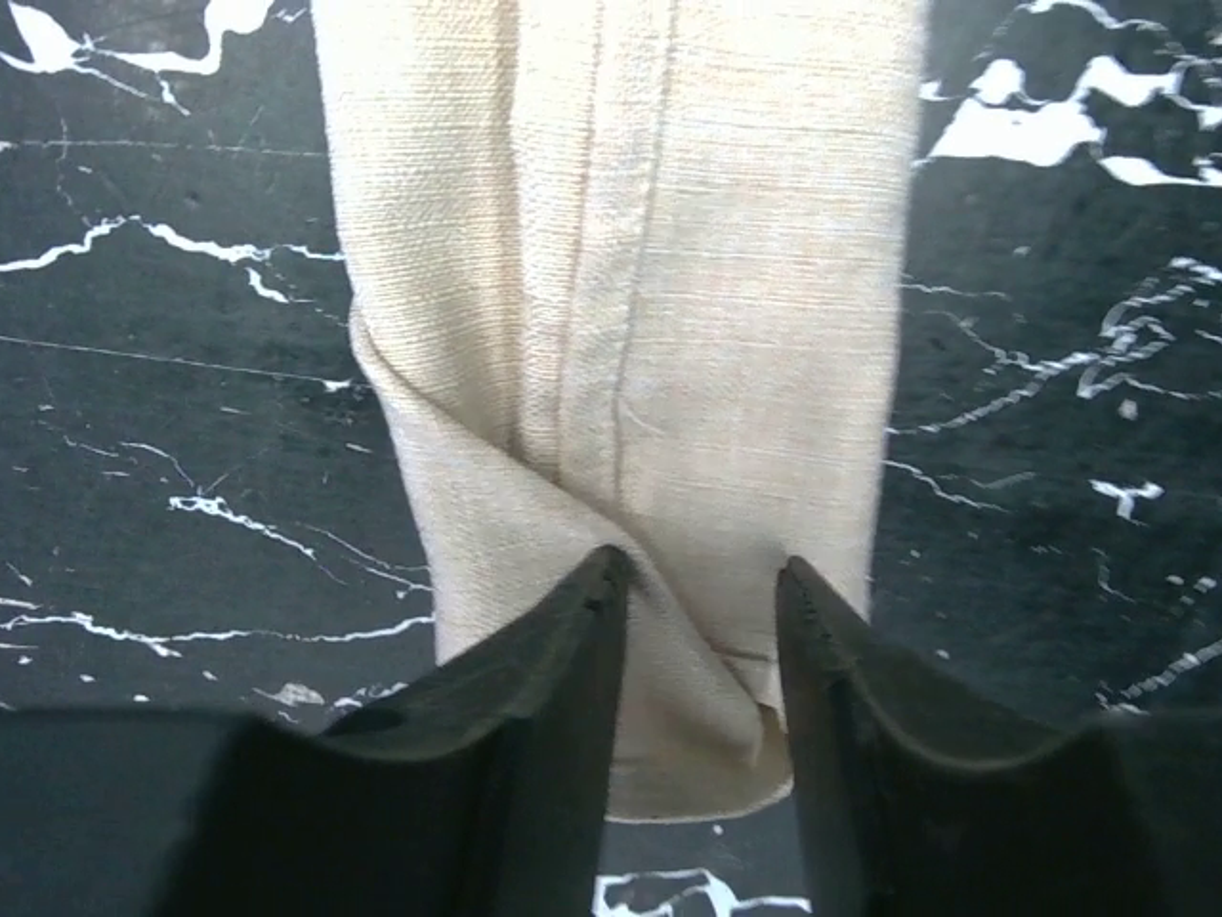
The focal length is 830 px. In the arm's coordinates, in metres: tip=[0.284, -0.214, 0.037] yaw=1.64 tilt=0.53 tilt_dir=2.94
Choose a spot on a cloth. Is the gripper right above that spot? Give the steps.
Cloth: pixel (621, 163)
Spot straight below the gripper: (694, 556)
Gap right in the image: about -0.011 m
Gap up in the image: about 0.068 m
Image right, in the arm's axes = (cos(yaw), sin(yaw)) = (cos(1.64), sin(1.64)) = (-0.069, 0.998)
Image up, in the arm's axes = (-sin(yaw), cos(yaw)) = (-0.998, -0.069)
Move = gap right * image right + gap up * image up = -0.011 * (-0.069, 0.998) + 0.068 * (-0.998, -0.069) = (-0.067, -0.016) m
Target = tip + move = (0.284, -0.214) + (-0.067, -0.016) = (0.217, -0.230) m
Length of the move = sqrt((-0.067)^2 + (-0.016)^2) = 0.069 m
Lined up (within 0.02 m)? 0.069 >= 0.02, so no
